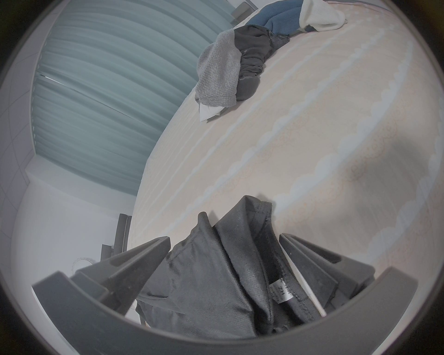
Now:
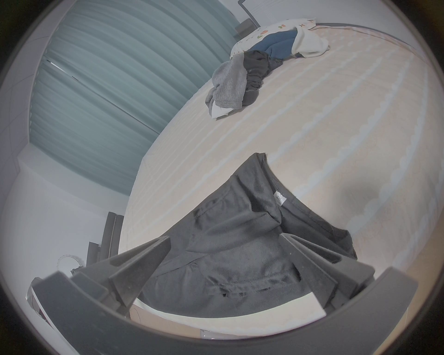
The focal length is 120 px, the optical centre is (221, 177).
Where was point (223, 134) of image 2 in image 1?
[212, 145]
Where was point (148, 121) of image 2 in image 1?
[149, 122]
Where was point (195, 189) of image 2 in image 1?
[179, 221]
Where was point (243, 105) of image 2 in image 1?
[238, 99]
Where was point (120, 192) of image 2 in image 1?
[130, 193]
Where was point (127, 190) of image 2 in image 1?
[136, 191]
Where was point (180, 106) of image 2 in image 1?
[180, 103]
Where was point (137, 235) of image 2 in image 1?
hidden
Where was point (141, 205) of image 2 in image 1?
[141, 217]
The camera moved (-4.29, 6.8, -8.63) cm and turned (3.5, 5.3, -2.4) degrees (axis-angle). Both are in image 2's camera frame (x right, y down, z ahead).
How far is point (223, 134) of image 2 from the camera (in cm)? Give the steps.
In image 1: (212, 145)
Lens distortion: small
With the camera's turn undone = (212, 145) rotated by (-3.5, -5.3, 2.4) degrees = (202, 152)
Shift in x = 202 - 223 = -21 px
Pixels from centre = 202 - 221 = -19 px
Depth = (focal length * move right - pixels from centre * move ahead) / shift = (120 * (-4.29) - (-19) * (-8.63)) / (-21) = (-514.8 - 163.97) / (-21) = -678.77 / (-21) = 32.3 cm
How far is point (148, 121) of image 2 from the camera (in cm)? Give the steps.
In image 1: (149, 122)
Lens distortion: too large to triangulate
Depth: about 134.3 cm
